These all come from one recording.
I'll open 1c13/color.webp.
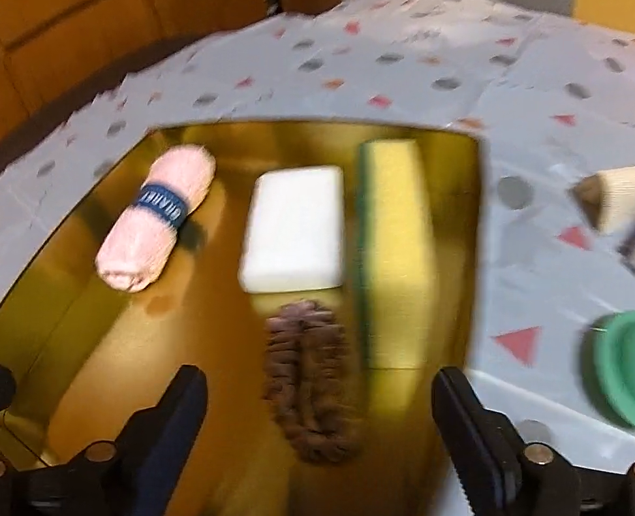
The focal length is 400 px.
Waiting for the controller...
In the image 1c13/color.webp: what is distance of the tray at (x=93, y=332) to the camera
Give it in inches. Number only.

9.6

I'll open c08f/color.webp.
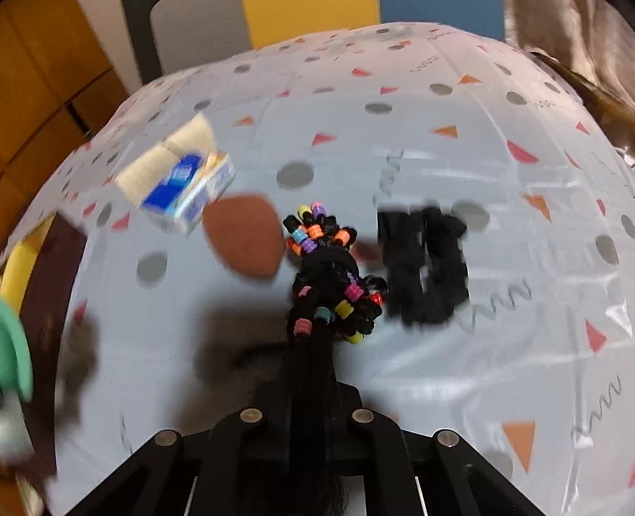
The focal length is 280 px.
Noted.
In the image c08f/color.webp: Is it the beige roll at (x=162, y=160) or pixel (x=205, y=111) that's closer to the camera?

beige roll at (x=162, y=160)

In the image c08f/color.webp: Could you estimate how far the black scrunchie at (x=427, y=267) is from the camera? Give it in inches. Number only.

5.7

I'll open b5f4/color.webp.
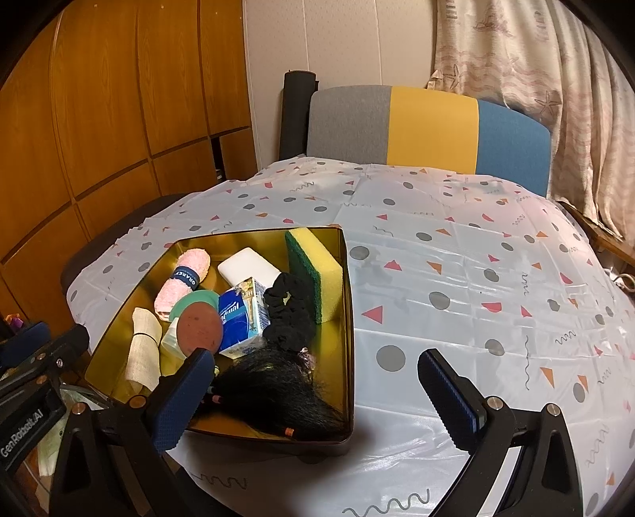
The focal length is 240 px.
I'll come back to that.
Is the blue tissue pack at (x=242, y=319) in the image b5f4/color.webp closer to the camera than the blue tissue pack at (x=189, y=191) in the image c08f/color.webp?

Nope.

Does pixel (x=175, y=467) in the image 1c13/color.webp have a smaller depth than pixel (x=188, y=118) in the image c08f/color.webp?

Yep.

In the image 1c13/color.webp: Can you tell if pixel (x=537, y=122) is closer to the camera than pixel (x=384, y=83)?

Yep.

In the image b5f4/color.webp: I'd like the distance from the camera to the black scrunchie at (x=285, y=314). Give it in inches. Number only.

8.9

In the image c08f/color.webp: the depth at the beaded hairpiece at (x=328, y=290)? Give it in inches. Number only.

4.6

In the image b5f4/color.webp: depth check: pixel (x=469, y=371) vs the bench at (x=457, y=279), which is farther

bench at (x=457, y=279)

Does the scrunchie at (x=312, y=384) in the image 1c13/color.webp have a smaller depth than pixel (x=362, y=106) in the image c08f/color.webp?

Yep.

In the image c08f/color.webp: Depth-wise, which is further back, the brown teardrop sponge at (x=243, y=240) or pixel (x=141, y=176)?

pixel (x=141, y=176)

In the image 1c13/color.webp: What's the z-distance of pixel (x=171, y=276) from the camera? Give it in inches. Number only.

10.4

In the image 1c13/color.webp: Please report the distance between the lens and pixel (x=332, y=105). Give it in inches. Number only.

15.1

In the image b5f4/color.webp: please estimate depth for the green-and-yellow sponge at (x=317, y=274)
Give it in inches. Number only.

9.0

